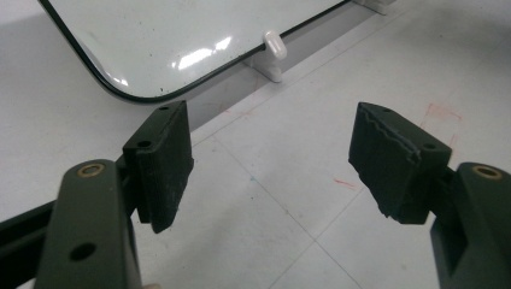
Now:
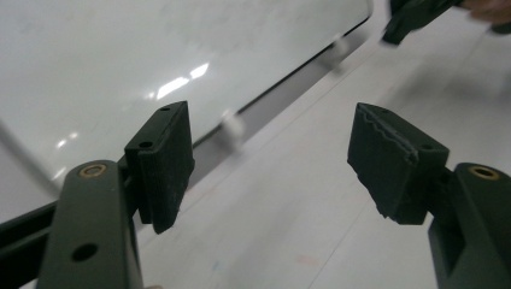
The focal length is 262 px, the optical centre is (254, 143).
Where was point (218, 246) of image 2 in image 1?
[256, 160]
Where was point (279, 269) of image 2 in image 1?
[316, 185]
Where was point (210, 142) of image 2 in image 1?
[248, 66]
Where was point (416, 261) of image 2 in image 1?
hidden
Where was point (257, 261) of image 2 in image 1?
[294, 177]
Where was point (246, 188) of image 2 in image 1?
[285, 112]
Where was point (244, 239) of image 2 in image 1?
[281, 156]
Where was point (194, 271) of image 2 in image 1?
[232, 179]
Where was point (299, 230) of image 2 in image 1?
[338, 154]
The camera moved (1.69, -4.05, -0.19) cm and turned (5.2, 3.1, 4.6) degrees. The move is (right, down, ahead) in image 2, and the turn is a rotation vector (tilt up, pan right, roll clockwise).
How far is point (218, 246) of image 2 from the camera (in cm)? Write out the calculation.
Same point in image 1: (256, 160)
Lens distortion: small
With the camera's turn undone = (256, 160) rotated by (-5.2, -3.1, -4.6) degrees = (244, 184)
Parallax in y = 184 − 246 = -62 px
Pixels from centre = 184 − 143 = 41 px
Depth = (focal length × move down − pixels from centre × move ahead) / parallax = (262 × (-4.05) − 41 × (-0.19)) / (-62) = (-1061.1 − (-7.79)) / (-62) = -1053.31 / (-62) = 17.0 cm
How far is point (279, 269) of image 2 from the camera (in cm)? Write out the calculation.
Same point in image 1: (316, 185)
Lens distortion: small
With the camera's turn undone = (316, 185) rotated by (-5.2, -3.1, -4.6) degrees = (306, 205)
Parallax in y = 205 − 269 = -64 px
Pixels from centre = 205 − 143 = 62 px
Depth = (focal length × move down − pixels from centre × move ahead) / parallax = (262 × (-4.05) − 62 × (-0.19)) / (-64) = (-1061.1 − (-11.78)) / (-64) = -1049.32 / (-64) = 16.4 cm
